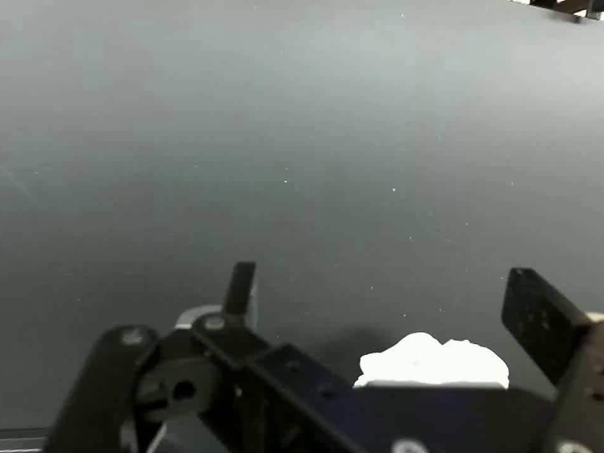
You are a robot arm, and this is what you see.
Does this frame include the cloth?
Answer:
yes
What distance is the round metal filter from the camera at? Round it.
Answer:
round metal filter not visible
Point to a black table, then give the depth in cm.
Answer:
(x=295, y=189), 49 cm
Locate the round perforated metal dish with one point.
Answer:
round perforated metal dish not visible
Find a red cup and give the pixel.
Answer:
can't see any red cup
